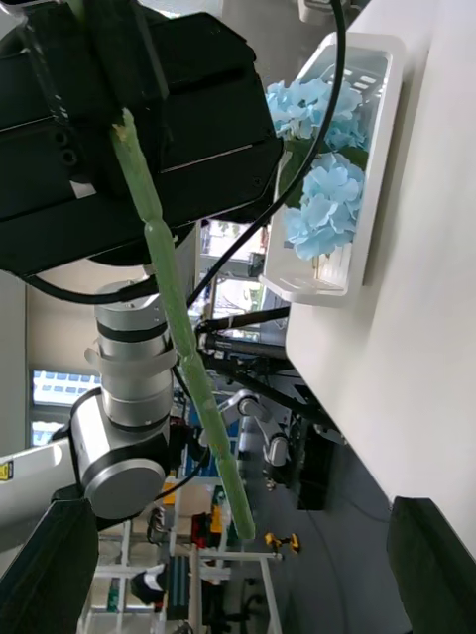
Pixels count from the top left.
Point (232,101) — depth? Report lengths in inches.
5.7 inches
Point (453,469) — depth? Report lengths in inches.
14.5 inches
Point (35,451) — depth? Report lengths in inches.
15.8 inches
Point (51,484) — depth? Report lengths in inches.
14.7 inches
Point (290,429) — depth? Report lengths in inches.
104.4 inches
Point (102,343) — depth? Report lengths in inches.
13.7 inches
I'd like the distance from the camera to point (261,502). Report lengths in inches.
152.1 inches
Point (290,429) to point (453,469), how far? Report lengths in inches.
93.4 inches
